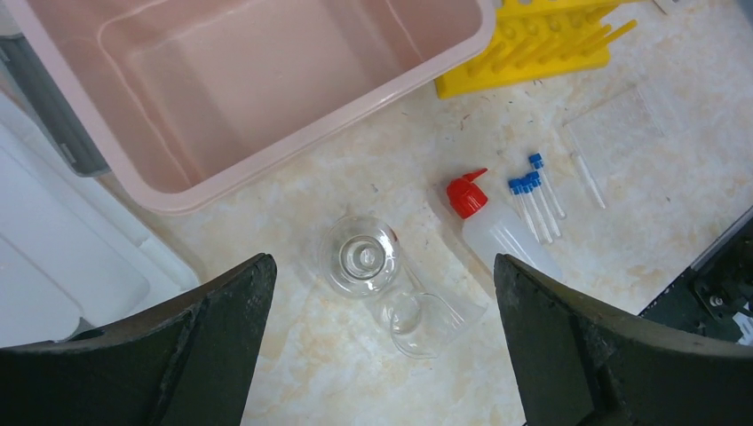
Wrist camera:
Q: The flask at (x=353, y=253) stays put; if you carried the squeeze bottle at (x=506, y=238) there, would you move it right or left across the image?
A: left
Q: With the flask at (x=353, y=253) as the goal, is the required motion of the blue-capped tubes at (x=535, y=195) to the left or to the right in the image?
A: left
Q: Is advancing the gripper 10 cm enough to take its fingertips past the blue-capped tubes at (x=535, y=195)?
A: no
